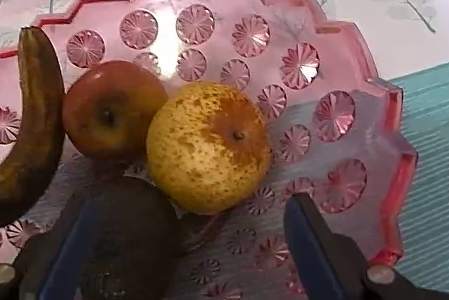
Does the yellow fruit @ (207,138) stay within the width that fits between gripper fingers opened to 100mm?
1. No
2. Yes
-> 2.
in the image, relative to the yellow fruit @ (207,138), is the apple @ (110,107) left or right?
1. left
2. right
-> 1.
